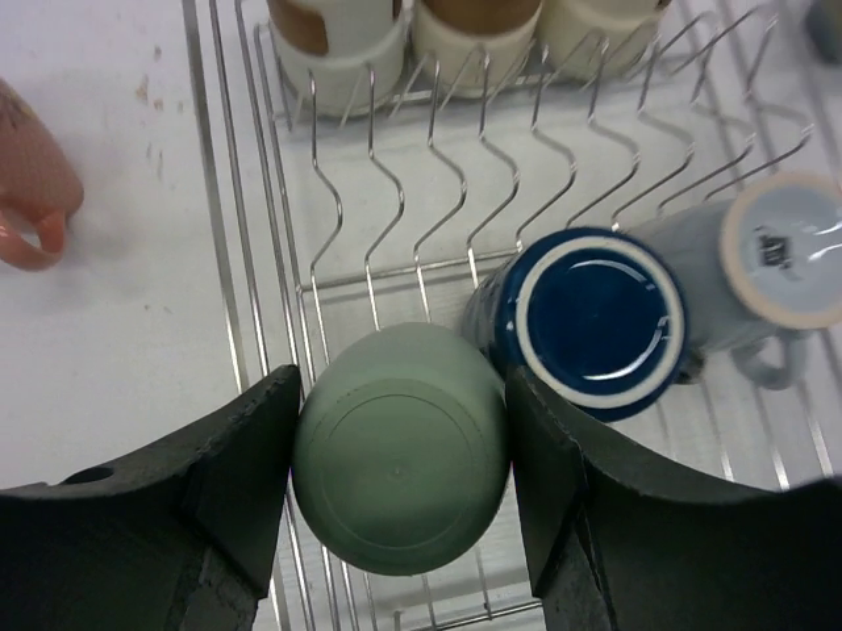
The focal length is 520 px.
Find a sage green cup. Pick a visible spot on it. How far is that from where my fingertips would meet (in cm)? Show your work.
Where the fingertips would meet: at (400, 404), depth ≈ 14.8 cm
Sage green cup: at (403, 460), depth ≈ 12.4 cm
Ahead = object depth - fingertip depth = 12.4 - 14.8 = -2.4 cm
Right of the fingertips ≈ 0.2 cm
Down from the fingertips ≈ 1.0 cm
Total distance = √(ahead² + right² + down²) = √((-2.4)² + 0.2² + 1.0²) = 2.6 cm
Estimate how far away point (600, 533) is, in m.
0.072
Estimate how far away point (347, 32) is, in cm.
24.3
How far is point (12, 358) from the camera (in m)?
0.296
